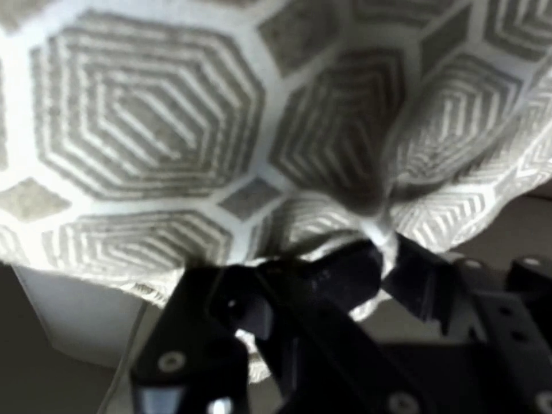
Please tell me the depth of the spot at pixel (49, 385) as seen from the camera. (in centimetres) Around 57.9 centimetres.
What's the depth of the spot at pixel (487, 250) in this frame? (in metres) Approximately 0.348 metres.
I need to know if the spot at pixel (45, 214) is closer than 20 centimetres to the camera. yes
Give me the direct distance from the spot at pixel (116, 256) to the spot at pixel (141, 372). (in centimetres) About 3.6 centimetres.
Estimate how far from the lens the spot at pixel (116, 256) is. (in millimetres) It's roughly 108 millimetres from the lens.
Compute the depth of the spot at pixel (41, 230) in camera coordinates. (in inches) Somewhere near 3.8 inches.
